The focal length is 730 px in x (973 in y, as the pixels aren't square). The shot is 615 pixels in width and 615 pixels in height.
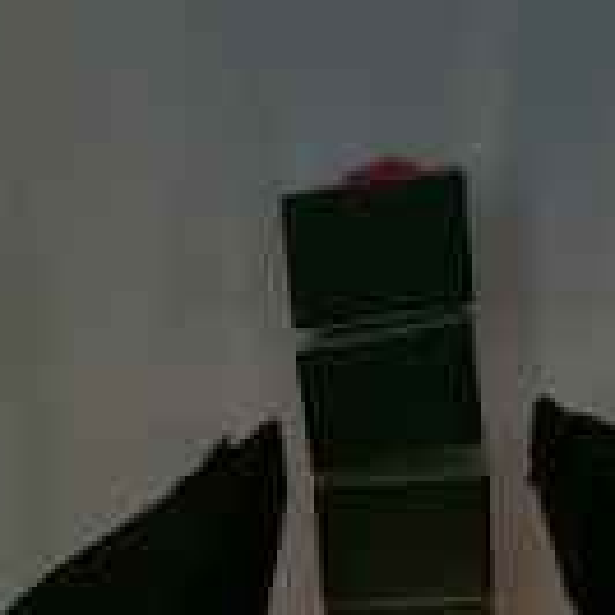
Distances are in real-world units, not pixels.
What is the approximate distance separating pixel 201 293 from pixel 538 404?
113mm

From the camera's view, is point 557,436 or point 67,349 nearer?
point 557,436

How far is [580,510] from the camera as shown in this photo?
11.7 cm

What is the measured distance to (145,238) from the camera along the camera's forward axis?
22.3cm

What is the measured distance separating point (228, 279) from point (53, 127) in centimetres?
6.2

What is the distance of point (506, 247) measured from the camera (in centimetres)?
20.3

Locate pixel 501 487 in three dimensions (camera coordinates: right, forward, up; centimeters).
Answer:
(5.8, 20.9, -4.0)

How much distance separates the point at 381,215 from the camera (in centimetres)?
14.7

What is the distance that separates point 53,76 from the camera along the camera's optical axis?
224mm

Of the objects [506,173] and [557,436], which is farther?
[506,173]

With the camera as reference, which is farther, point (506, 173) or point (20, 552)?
point (20, 552)

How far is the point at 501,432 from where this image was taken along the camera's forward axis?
20.8cm

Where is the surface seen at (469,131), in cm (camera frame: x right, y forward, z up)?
(4.6, 20.2, 3.7)

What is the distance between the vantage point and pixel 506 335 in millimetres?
206

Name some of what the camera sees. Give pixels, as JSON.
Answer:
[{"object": "roll", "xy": [395, 446]}]

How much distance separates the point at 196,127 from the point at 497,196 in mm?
88

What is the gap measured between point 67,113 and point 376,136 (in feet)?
0.30

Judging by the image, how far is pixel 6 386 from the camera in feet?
0.78
